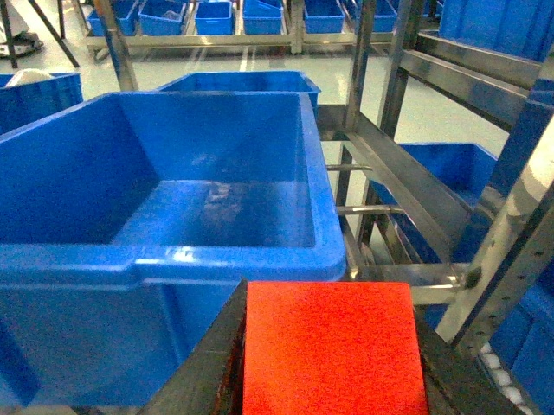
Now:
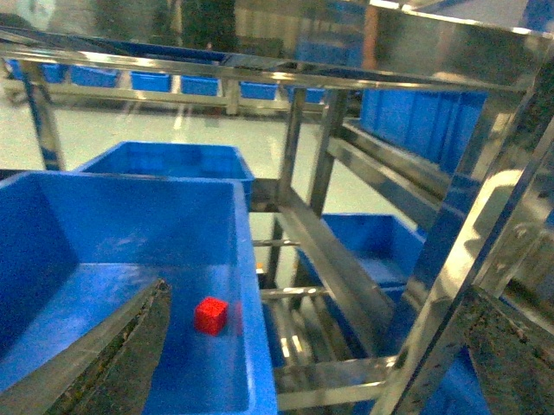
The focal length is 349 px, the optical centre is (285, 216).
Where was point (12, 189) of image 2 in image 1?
[95, 107]
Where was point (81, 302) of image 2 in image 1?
[164, 209]
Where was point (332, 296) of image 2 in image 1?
[403, 212]
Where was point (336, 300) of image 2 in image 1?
[407, 215]
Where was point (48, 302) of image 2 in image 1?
[136, 210]
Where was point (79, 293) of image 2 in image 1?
[161, 203]
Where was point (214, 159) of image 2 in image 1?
[279, 86]
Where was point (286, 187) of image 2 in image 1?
[355, 112]
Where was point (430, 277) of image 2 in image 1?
[520, 167]
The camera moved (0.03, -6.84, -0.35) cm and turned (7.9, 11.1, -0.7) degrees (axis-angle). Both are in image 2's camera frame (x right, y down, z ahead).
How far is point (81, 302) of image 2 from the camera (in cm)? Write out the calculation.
Match in image 1: (164, 209)
Lens distortion: small
Without the rotation = (164, 209) rotated by (-7.9, -11.1, 0.7) degrees = (80, 257)
Parallax in y = 257 - 302 = -45 px
Pixels from centre = 257 - 216 = 41 px
Depth = (focal length * move down - pixels from centre * move ahead) / parallax = (349 * (-6.84) - 41 * (-0.35)) / (-45) = (-2387.16 - (-14.35)) / (-45) = -2372.81 / (-45) = 52.7 cm
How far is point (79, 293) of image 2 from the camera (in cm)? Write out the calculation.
Match in image 1: (161, 203)
Lens distortion: small
Without the rotation = (161, 203) rotated by (-7.9, -11.1, 0.7) degrees = (77, 250)
Parallax in y = 250 - 293 = -43 px
Pixels from centre = 250 - 216 = 34 px
Depth = (focal length * move down - pixels from centre * move ahead) / parallax = (349 * (-6.84) - 34 * (-0.35)) / (-43) = (-2387.16 - (-11.9)) / (-43) = -2375.26 / (-43) = 55.2 cm
